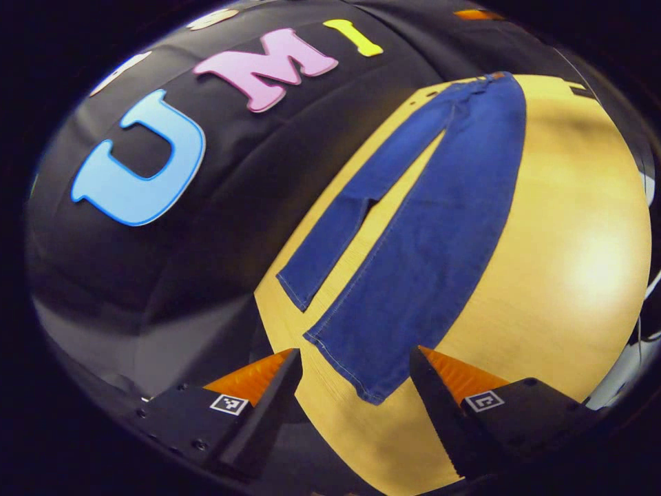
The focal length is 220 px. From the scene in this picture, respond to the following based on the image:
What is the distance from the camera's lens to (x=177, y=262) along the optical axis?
0.424 metres

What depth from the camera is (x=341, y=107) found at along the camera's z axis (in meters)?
0.508

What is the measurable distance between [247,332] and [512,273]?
2.179 feet

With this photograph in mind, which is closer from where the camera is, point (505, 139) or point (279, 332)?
point (505, 139)

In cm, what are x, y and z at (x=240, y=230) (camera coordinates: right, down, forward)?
(-22.4, -5.0, 51.5)

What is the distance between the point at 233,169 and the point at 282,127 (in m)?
0.161

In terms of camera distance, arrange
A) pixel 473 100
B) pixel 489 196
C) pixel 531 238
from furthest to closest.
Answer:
pixel 473 100, pixel 489 196, pixel 531 238

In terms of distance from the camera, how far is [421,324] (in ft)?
0.748

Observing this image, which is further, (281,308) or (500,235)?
(281,308)

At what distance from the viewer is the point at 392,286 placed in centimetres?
29.1

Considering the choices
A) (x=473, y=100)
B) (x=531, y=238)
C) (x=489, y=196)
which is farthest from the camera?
(x=473, y=100)

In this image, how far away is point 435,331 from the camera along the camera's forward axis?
21.0cm

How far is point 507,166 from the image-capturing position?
9.09 inches

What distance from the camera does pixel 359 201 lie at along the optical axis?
0.460 metres

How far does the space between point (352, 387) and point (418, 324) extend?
135 mm

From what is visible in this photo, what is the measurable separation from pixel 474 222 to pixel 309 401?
0.390 m

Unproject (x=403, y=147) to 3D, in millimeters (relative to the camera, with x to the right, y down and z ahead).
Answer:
(170, -281, 463)

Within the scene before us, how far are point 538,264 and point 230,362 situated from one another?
72.6 cm

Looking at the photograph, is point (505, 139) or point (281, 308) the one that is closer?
point (505, 139)

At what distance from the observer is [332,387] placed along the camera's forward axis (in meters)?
0.259

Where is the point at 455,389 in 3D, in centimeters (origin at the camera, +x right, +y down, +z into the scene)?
(5.5, 7.5, 6.9)

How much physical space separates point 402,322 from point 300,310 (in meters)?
0.223

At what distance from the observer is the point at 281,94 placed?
380 millimetres
